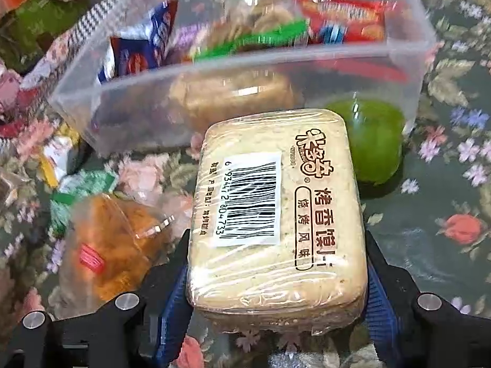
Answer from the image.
To land on the green cup, should the barcode move up or down on screen? -> up
In camera depth, does carrying the barcode to the green cup take it farther from the lens or closer to the lens? -> farther
On the image's horizontal axis, does the green cup fall left or right of the barcode? -> right
Is the gripper opening of 0.9cm too narrow to fit around the barcode? True or false? -> True
